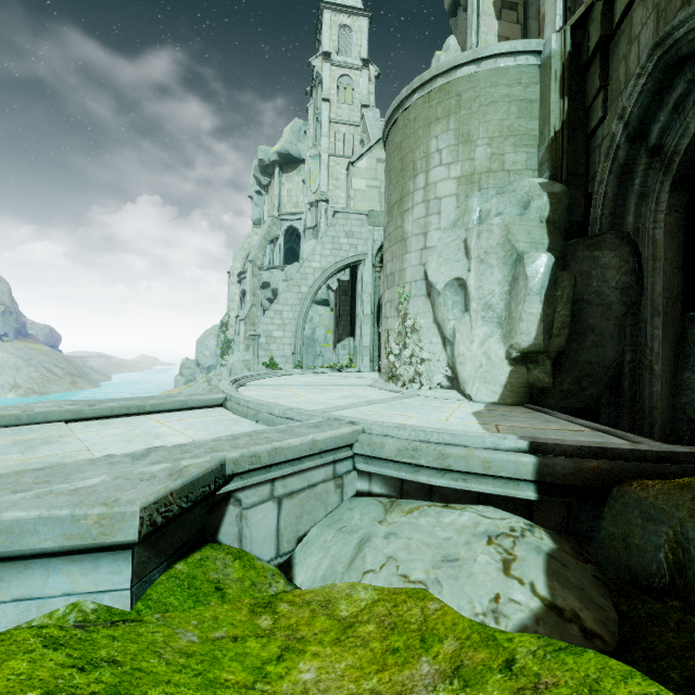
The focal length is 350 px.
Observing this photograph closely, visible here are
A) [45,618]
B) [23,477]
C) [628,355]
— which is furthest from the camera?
[628,355]

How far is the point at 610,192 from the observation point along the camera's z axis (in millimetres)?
6453

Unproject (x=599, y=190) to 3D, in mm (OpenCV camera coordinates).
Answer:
(4884, -3036, 6723)

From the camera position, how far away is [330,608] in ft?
6.91

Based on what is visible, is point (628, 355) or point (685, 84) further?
point (628, 355)

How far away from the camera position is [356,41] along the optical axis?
3744cm

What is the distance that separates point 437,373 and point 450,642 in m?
6.78

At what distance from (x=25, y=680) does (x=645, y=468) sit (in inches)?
170

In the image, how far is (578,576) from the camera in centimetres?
268

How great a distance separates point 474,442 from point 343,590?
2.03 m

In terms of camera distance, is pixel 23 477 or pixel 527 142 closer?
pixel 23 477

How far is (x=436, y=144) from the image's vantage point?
8383 millimetres

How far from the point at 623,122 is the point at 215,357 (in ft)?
165

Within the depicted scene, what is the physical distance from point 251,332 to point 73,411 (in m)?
10.7

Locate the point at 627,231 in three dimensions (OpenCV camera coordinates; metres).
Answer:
(5.12, -2.12, 6.37)

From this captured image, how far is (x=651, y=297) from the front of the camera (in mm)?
6086

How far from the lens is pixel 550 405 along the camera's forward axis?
6910 millimetres

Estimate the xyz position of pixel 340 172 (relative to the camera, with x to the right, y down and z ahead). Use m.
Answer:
(-0.74, -18.34, 36.34)

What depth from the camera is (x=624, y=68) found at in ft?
19.7

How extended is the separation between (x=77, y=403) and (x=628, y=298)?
9.46 metres

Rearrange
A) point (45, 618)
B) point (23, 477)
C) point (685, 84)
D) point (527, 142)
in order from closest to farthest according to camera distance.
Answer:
point (45, 618) → point (23, 477) → point (685, 84) → point (527, 142)

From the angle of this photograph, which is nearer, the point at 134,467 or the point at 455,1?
the point at 134,467

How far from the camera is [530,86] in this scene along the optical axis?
25.2ft
